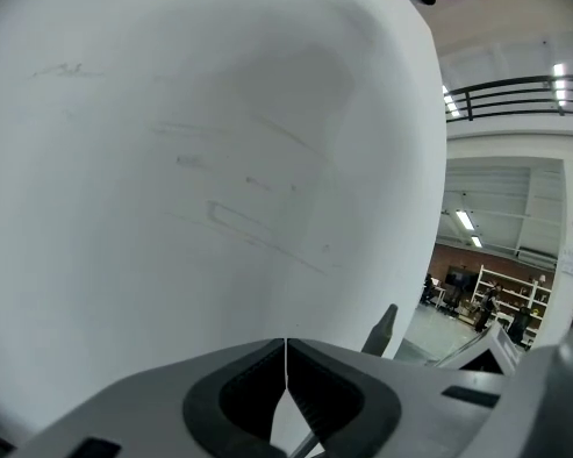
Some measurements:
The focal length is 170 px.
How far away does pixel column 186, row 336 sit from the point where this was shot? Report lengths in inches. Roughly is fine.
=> Around 6 in.
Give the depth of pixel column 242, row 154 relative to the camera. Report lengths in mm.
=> Around 179 mm.
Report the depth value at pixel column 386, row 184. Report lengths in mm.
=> Around 286 mm.
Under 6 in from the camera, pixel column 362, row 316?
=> No.
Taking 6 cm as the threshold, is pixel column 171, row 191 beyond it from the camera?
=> Yes.
